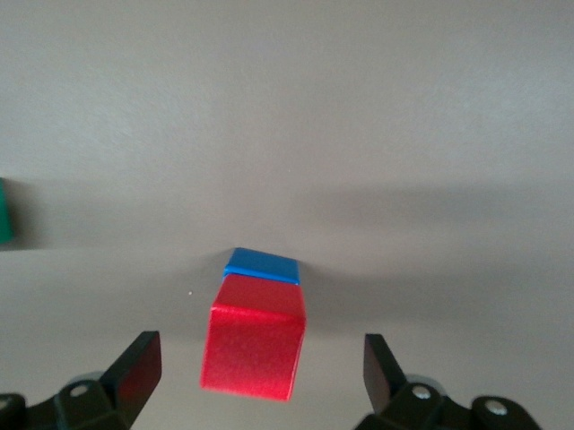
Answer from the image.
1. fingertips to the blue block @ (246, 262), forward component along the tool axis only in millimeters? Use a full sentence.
Measured along the approach axis, the fingertips are short of the blue block @ (246, 262) by 80 millimetres.
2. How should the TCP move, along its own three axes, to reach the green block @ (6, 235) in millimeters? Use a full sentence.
Reaching the green block @ (6, 235) means the fingers travel 203 millimetres left, 34 millimetres up and 105 millimetres forward.
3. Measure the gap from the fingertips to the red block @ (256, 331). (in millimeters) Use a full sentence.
The gap between the jaw tips and the red block @ (256, 331) is about 8 millimetres.
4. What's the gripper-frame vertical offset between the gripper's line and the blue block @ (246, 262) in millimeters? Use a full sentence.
Relative to where the jaws point in the wrist view, the blue block @ (246, 262) is 19 millimetres up.
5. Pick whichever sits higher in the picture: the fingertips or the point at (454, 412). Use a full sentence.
In the picture, the fingertips appear higher than the point at (454, 412).
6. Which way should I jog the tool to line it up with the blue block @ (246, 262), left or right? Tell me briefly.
Measured against the claw, the blue block @ (246, 262) lies left.
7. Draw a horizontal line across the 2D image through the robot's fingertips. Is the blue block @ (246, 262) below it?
No.
